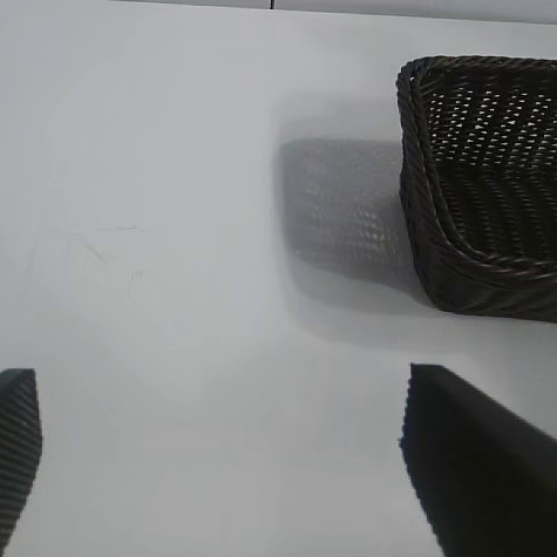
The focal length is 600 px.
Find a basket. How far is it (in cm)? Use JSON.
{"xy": [497, 176], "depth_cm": 51.3}
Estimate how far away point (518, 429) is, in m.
0.098
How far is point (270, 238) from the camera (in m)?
0.465
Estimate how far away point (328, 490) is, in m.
0.346
